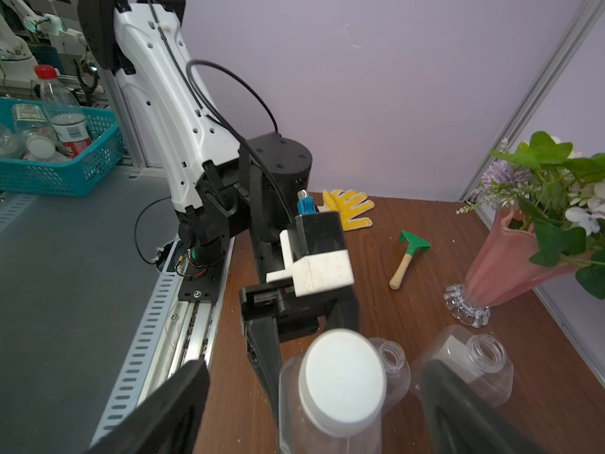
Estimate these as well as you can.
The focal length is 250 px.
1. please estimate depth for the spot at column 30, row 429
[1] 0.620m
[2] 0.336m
[2] 0.336m
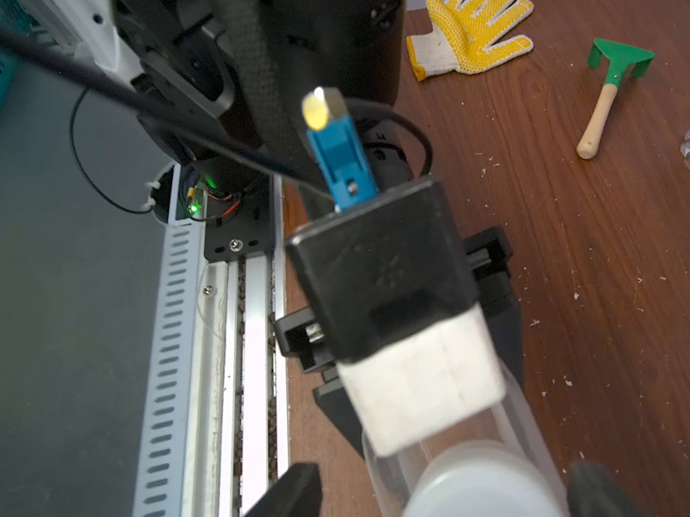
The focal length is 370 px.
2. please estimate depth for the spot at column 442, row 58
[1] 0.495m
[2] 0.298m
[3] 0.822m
[1] 0.495m
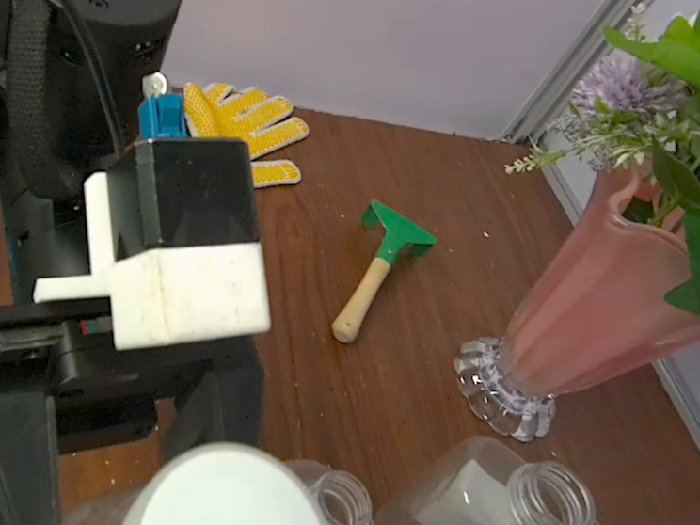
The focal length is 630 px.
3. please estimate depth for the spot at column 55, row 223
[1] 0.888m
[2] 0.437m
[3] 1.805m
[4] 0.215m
[4] 0.215m
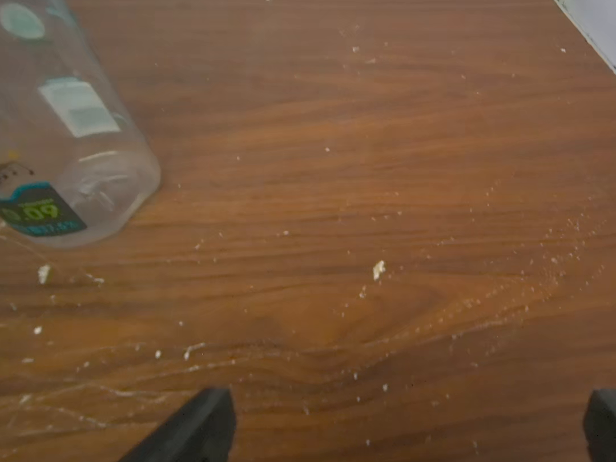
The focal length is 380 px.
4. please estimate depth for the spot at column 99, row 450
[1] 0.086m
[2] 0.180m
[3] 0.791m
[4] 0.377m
[2] 0.180m
